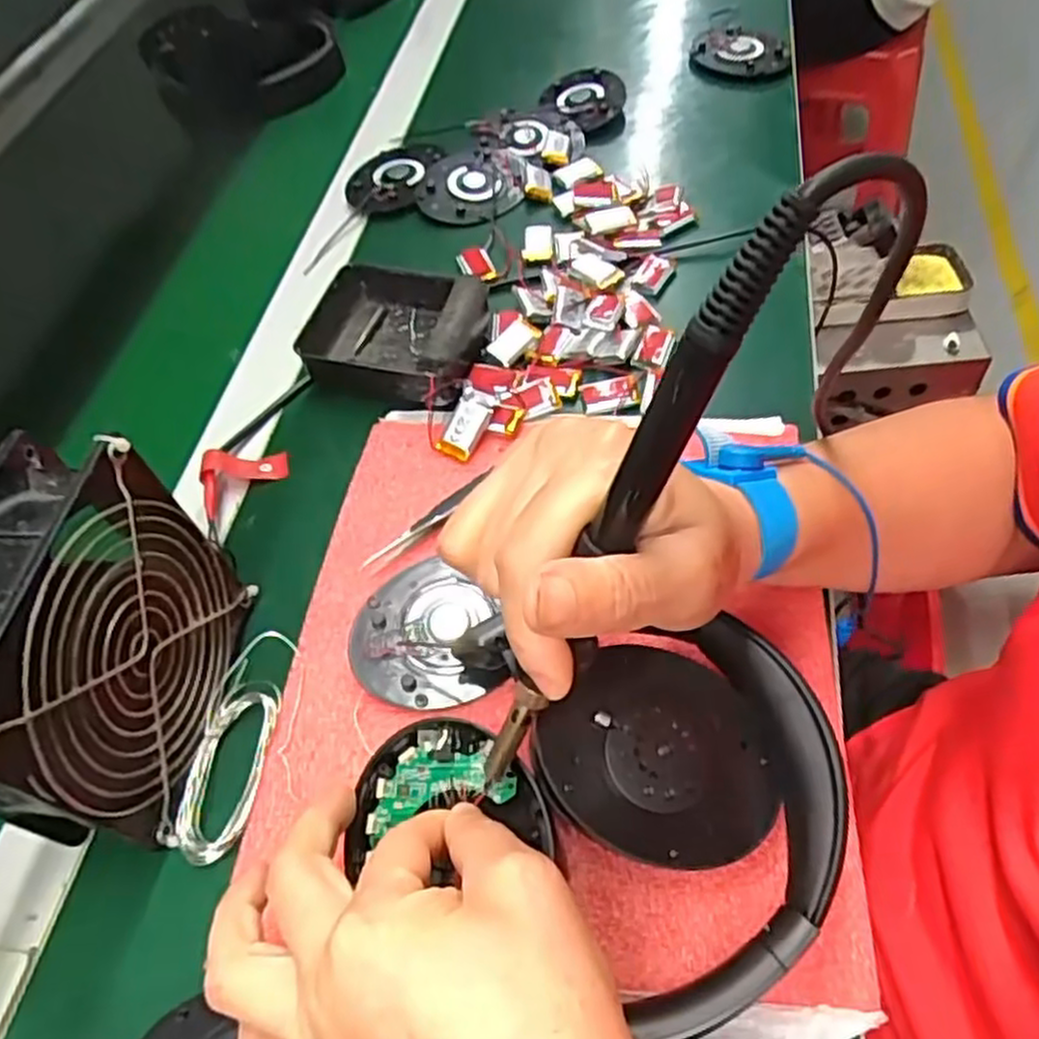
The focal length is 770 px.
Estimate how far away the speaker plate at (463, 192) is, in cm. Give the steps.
Endpoints: (418, 197), (523, 197)
Real size ≈ 7.5 cm
Apparent size = 523 - 418 = 105 px
Distance = focal length · real size / apparent size = 770 · 7.5 / 105 = 55.0 cm
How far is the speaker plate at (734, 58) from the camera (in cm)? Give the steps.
Endpoints: (689, 52), (792, 61)
Real size ≈ 8.7 cm
Apparent size = √((792 - 689)² + (61 - 52)²) = 103 px
Distance = focal length · real size / apparent size = 770 · 8.7 / 103 = 65.0 cm
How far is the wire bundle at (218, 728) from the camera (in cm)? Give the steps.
Endpoints: (274, 630), (193, 866)
Real size ≈ 10.4 cm
Apparent size = √((274 - 193)² + (866 - 630)²) = 250 px
Distance = focal length · real size / apparent size = 770 · 10.4 / 250 = 32.0 cm
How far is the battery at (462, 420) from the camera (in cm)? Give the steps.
Endpoints: (484, 392), (449, 457)
Real size ≈ 3.8 cm
Apparent size = √((484 - 449)² + (457 - 392)²) = 74 px
Distance = focal length · real size / apparent size = 770 · 3.8 / 74 = 39.5 cm
